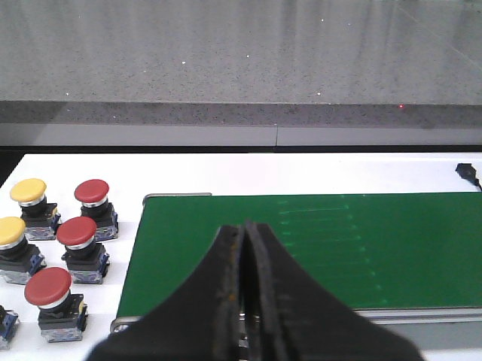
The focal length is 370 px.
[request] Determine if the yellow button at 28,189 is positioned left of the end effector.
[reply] yes
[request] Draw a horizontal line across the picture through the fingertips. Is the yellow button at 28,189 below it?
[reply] no
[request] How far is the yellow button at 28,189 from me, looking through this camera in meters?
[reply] 0.432
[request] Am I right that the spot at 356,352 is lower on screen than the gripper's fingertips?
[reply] yes
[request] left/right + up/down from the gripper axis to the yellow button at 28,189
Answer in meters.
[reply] 0.241 left; 0.106 down
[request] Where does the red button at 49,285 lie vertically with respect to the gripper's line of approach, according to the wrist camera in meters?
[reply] 0.144 down
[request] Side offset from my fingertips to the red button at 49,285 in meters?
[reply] 0.167 left
